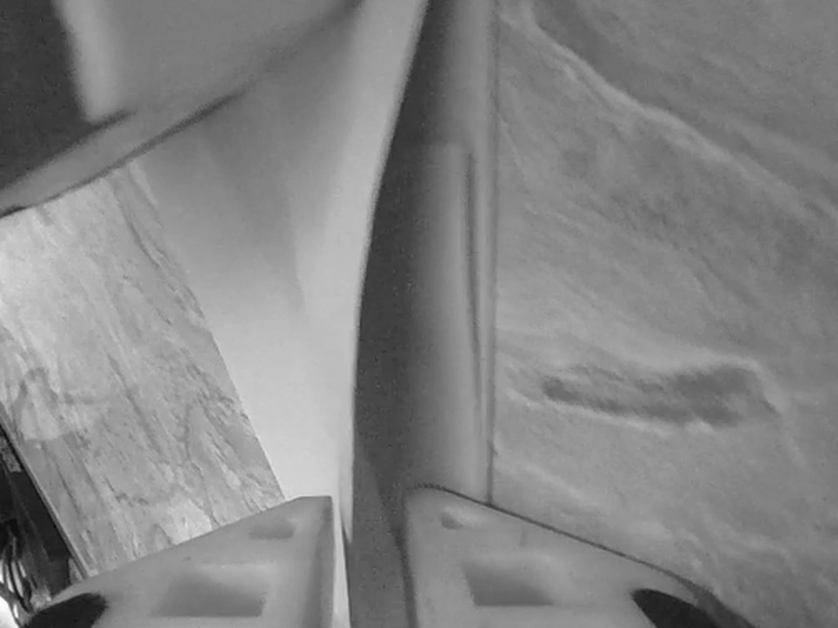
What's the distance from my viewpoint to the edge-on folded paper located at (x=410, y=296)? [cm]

~8.9 cm

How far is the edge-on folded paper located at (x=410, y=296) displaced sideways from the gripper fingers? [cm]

right: 0.6 cm

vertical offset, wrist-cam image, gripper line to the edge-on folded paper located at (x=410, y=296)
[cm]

up: 3.2 cm

